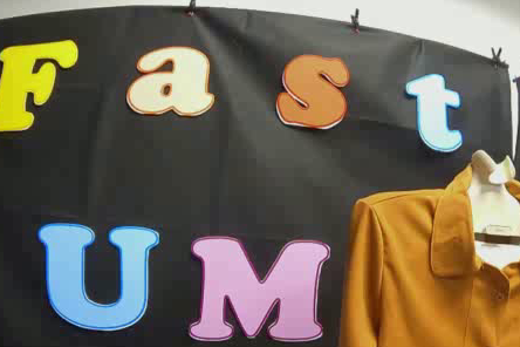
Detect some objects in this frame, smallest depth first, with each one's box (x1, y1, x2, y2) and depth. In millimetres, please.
- blue letter U: [39, 224, 159, 331]; 875 mm
- cream letter a: [126, 46, 214, 116]; 935 mm
- pink letter M: [190, 237, 329, 342]; 976 mm

